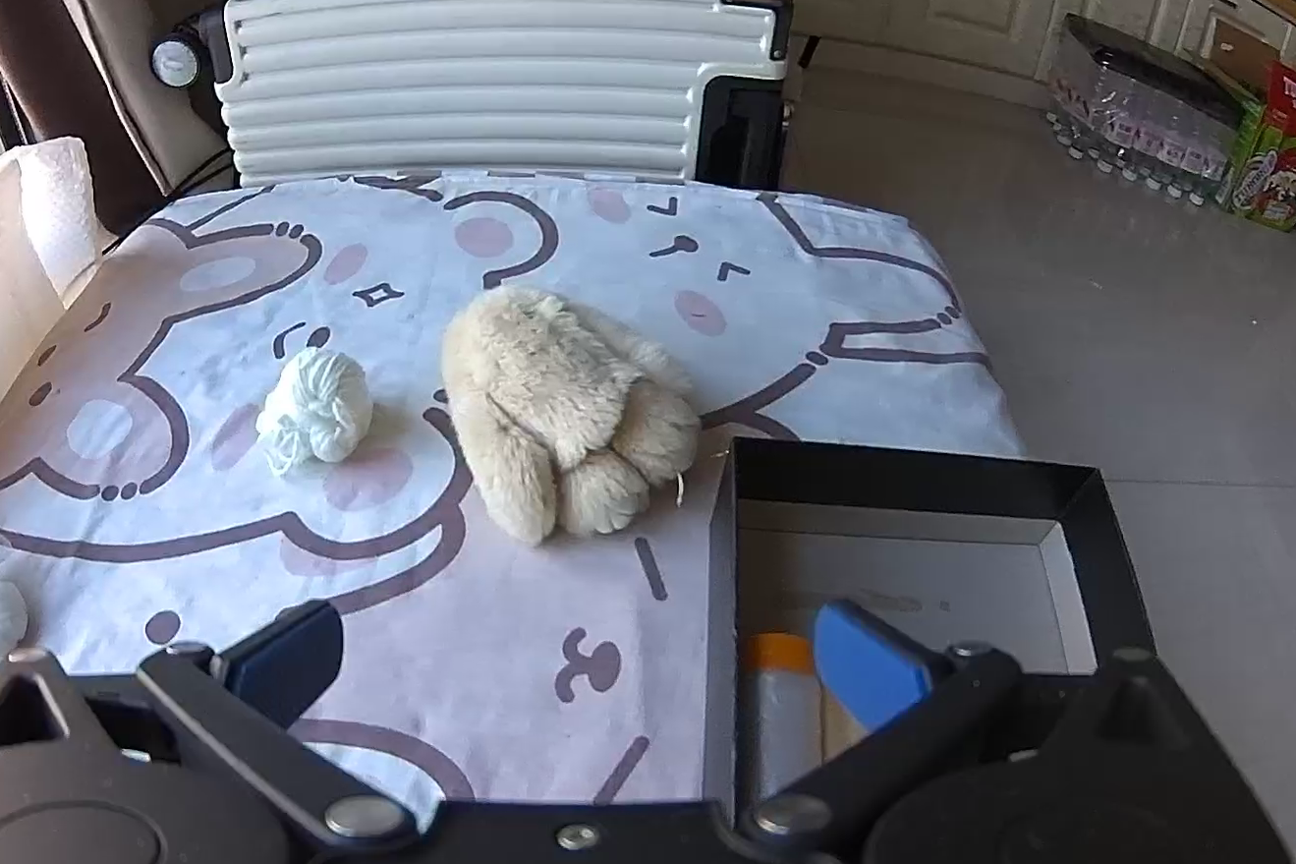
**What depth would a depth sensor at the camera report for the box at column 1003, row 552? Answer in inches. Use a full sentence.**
Measured from the camera, the box at column 1003, row 552 is 13.9 in away.

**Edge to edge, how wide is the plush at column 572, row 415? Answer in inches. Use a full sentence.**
The plush at column 572, row 415 is approximately 4.6 in in width.

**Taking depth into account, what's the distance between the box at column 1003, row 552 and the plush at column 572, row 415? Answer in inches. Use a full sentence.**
The distance separating the box at column 1003, row 552 and the plush at column 572, row 415 is roughly 9.8 in.

